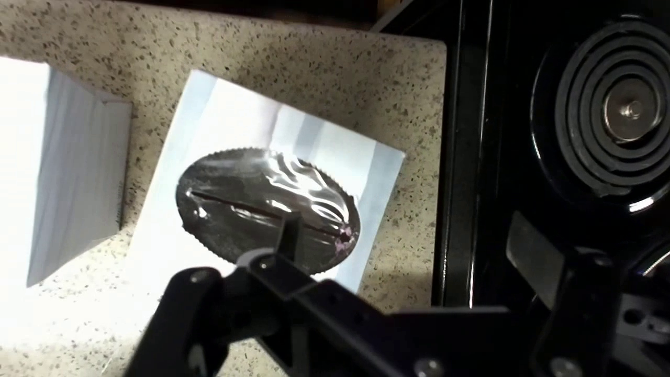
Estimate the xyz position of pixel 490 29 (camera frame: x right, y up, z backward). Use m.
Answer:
(0.120, 0.126, -0.302)

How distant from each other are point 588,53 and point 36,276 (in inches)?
16.16

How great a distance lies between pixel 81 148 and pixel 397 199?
0.801 feet

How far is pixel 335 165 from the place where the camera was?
0.207 metres

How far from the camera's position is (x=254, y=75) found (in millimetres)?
317

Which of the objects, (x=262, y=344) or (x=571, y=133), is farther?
(x=571, y=133)

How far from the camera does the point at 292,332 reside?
97mm

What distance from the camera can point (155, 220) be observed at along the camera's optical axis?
19.2 cm

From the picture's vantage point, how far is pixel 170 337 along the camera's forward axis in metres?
0.085

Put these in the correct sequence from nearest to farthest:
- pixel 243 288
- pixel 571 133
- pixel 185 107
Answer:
pixel 243 288 < pixel 185 107 < pixel 571 133

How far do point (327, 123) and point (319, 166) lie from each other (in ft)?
0.075

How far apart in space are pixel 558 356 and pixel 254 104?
0.166 metres

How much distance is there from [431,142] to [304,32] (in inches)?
5.86

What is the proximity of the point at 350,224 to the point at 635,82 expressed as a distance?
296 mm

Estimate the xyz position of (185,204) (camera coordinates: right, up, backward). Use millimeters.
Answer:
(-76, -8, -193)

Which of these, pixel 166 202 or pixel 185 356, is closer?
pixel 185 356

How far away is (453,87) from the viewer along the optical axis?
13.60 inches

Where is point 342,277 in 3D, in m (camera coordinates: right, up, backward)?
(0.002, -0.049, -0.215)

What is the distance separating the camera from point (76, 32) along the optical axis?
0.286 metres

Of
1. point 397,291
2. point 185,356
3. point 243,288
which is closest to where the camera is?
point 185,356

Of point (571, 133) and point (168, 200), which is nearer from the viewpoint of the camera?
point (168, 200)

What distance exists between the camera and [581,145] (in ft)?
1.064

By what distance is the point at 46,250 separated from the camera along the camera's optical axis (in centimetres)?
19.4
